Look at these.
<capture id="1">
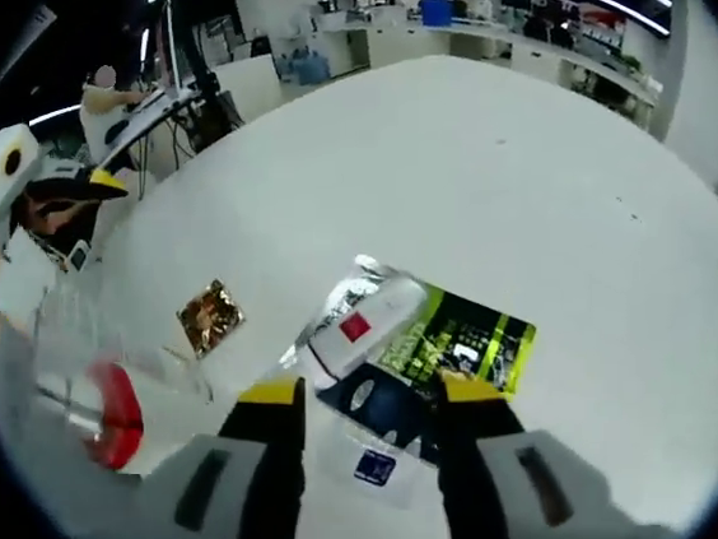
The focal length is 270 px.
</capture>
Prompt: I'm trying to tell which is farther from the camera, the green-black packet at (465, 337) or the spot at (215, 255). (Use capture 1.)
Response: The spot at (215, 255)

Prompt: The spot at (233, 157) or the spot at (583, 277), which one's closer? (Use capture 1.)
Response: The spot at (583, 277)

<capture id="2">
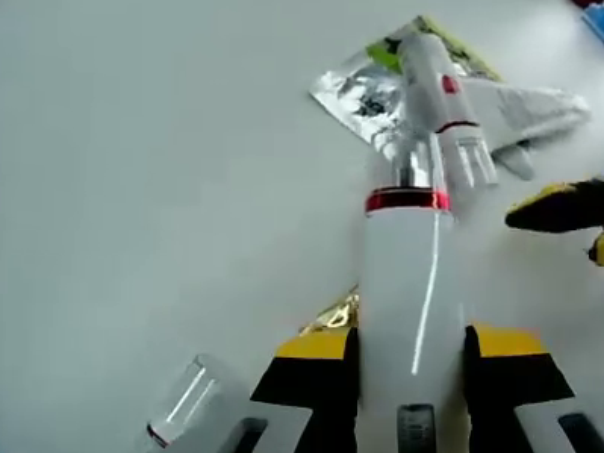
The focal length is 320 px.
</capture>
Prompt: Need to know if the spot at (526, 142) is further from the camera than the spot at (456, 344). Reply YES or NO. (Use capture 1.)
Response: YES

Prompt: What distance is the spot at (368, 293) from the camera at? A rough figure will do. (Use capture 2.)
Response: ~113 mm

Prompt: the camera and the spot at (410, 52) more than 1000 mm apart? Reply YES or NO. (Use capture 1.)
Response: YES

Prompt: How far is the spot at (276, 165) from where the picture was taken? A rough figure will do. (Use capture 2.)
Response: ~172 mm

